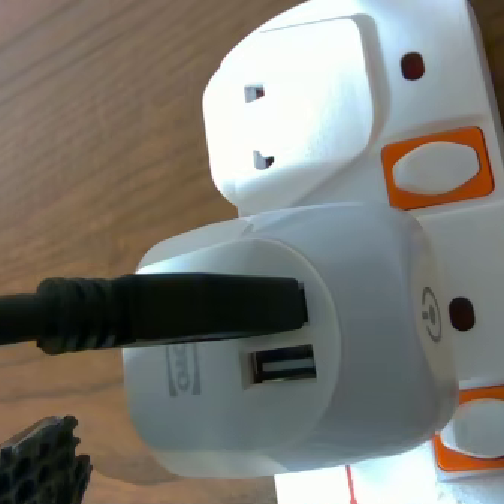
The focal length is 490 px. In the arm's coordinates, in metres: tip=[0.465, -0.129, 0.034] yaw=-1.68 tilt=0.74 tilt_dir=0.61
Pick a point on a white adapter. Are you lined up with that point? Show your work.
White adapter: at (322, 395)
Spot straight below the gripper: (298, 445)
Gap right in the picture: about 0.013 m
Gap up in the picture: about 0.012 m
Picture right, in the arm's axes = (cos(yaw), sin(yaw)) = (cos(-1.68), sin(-1.68)) = (-0.109, -0.994)
Picture up, in the arm's axes = (-sin(yaw), cos(yaw)) = (0.994, -0.109)
Move = gap right * picture right + gap up * picture up = 0.013 * (-0.109, -0.994) + 0.012 * (0.994, -0.109) = (0.011, -0.014) m
New position = tip + move = (0.465, -0.129) + (0.011, -0.014) = (0.476, -0.143) m
Length of the move = sqrt(0.011^2 + (-0.014)^2) = 0.018 m
Lined up (within 0.02 m)? 0.018 < 0.02, so yes
